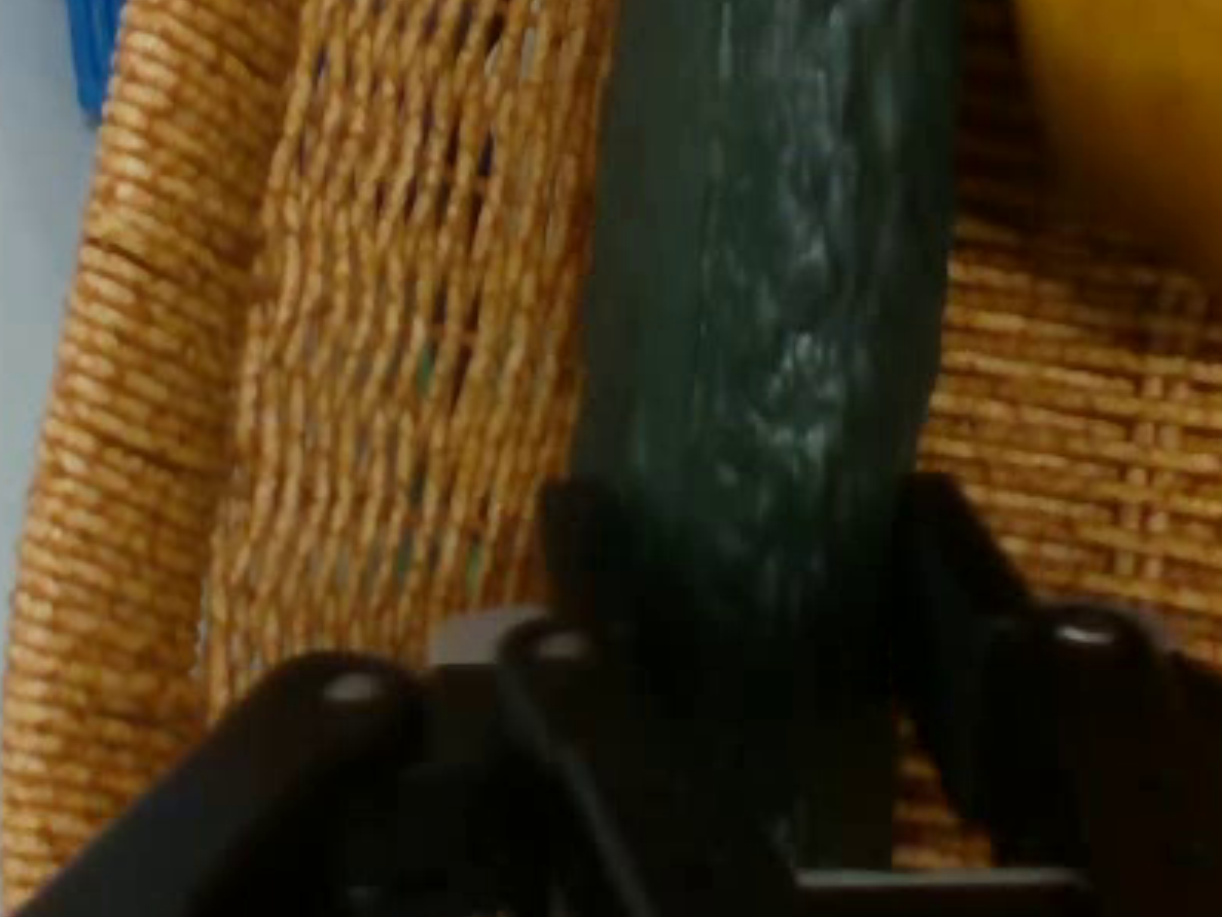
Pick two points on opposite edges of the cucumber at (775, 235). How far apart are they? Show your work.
Actual size: about 3.5 cm
Endpoints: (596, 220), (944, 250)
Size in pixels = sqrt((944 - 596)^2 + (250 - 220)^2) = 349 px
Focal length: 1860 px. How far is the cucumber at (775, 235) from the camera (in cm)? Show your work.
Depth = focal length * actual size / size in pixels = 1860 * 3.5 / 349 = 18.7 cm
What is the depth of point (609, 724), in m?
0.13
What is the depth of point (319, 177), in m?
0.22
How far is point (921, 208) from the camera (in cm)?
18.0
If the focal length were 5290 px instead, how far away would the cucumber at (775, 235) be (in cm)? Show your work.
Depth = focal length * actual size / size in pixels = 5290 * 3.5 / 349 = 53.1 cm
